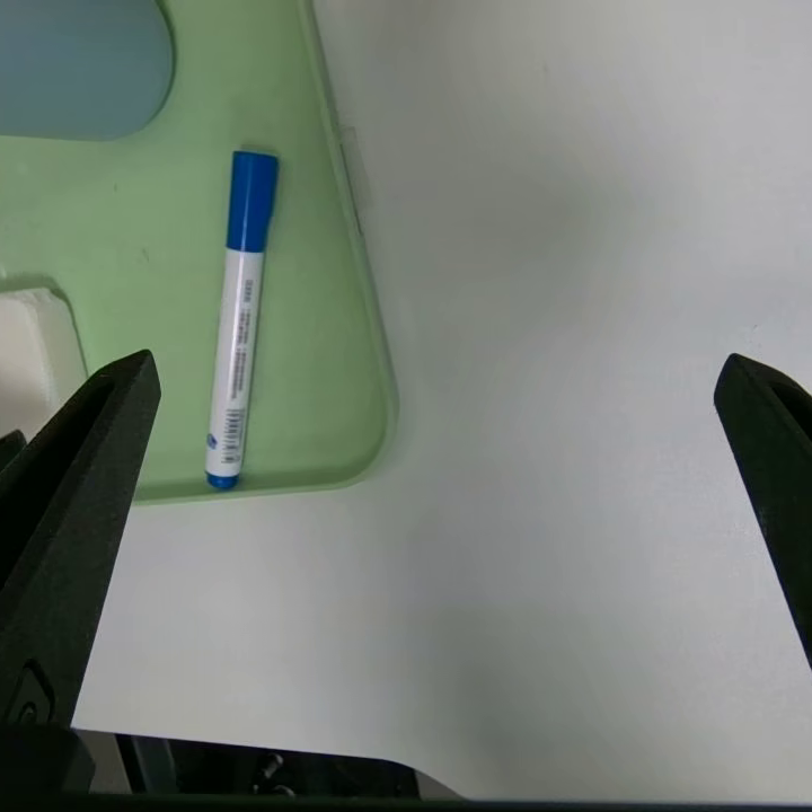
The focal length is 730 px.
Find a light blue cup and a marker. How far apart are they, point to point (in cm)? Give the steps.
Light blue cup: pixel (46, 69), depth ≈ 23.7 cm
Marker: pixel (257, 167), depth ≈ 28.4 cm
Offset in the image plane ≈ 6.4 cm
Depth offset = 28.4 − 23.7 = 4.7 cm
Distance = √(offset in the image plane² + depth offset²) = √(6.4² + 4.7²) = 7.9 cm
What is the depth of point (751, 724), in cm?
27.5
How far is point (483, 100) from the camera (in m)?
0.26
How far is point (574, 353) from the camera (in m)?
0.27
